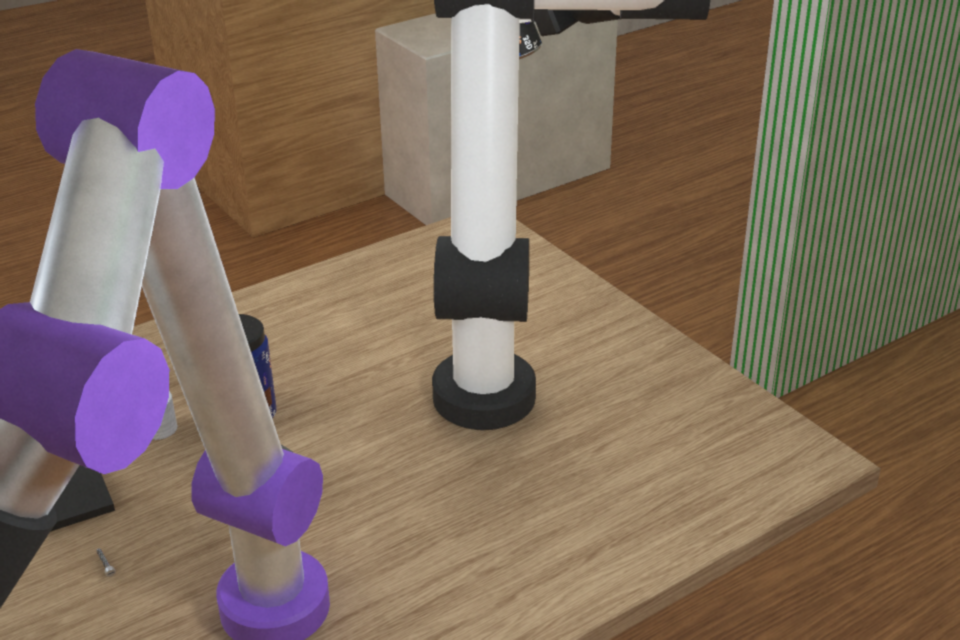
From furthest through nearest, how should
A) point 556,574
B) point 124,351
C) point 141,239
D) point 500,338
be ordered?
point 500,338
point 556,574
point 141,239
point 124,351

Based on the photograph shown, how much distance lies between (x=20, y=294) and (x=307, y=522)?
6.460 feet

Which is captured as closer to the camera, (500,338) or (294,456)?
(294,456)

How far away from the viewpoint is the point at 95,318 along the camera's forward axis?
71.9 centimetres

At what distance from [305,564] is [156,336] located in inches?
19.33

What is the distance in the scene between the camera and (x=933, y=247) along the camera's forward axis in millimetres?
2588

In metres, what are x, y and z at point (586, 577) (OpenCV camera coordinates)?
(0.102, 0.247, 1.226)

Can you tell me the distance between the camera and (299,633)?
115.2 centimetres

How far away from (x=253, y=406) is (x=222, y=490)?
107 mm

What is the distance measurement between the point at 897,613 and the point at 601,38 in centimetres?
161.2

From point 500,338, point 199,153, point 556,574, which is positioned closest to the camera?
point 199,153

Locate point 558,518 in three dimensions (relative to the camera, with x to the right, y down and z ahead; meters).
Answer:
(0.080, 0.201, 1.295)

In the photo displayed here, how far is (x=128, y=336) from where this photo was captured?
27.75 inches

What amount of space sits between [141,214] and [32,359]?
0.128 m

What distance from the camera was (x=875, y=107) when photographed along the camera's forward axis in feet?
7.392

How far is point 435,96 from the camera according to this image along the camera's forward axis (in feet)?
9.500

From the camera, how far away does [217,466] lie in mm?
1053

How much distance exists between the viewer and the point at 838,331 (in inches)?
99.48

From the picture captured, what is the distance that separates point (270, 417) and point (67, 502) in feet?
1.222

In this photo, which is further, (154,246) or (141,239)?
(154,246)

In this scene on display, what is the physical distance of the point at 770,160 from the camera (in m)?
2.282

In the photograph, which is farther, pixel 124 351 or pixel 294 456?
pixel 294 456

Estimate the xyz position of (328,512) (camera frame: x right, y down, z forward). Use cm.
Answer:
(-15.5, 19.7, 130.6)
